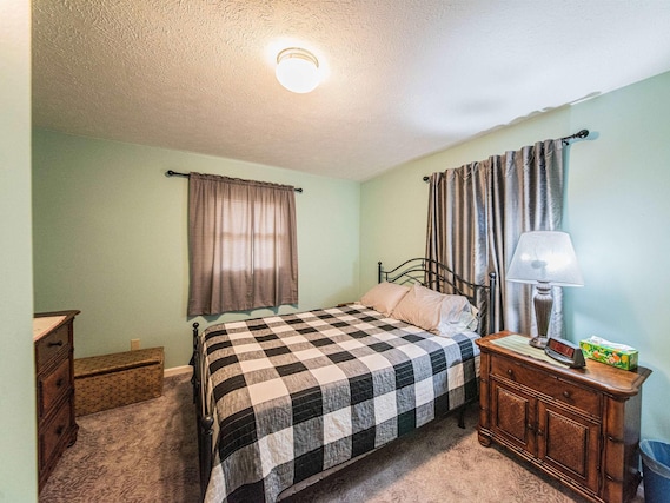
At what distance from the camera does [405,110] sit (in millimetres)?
1944

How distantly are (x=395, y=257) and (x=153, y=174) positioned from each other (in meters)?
2.87

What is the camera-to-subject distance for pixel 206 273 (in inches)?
117

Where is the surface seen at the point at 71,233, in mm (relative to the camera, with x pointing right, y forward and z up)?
(-2424, 2535, 161)

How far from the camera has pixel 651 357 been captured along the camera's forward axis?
1.44 meters

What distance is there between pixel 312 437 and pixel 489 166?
2.43 m

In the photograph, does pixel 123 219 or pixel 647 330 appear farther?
pixel 123 219

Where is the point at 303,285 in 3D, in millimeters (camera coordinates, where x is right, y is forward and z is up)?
(-425, 3631, -478)

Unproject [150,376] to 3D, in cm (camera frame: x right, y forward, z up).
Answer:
(-164, 241, -112)

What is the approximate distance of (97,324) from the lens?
2620 mm

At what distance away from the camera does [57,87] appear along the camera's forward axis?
183cm

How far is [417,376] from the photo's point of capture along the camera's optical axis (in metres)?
1.66

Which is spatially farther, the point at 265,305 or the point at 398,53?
the point at 265,305

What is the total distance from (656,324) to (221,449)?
2448 millimetres

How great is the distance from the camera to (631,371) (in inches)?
51.5

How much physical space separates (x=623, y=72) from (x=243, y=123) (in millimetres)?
2593

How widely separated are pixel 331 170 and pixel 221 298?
6.82 feet

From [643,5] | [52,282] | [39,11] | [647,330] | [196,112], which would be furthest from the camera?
[52,282]

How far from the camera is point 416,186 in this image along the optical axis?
3062 mm

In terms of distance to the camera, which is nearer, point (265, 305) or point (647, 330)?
point (647, 330)

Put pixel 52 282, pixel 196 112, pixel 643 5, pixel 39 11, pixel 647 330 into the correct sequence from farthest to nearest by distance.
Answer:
pixel 52 282, pixel 196 112, pixel 647 330, pixel 39 11, pixel 643 5

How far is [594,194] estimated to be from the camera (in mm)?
1673

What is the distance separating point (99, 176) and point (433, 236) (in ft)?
11.0
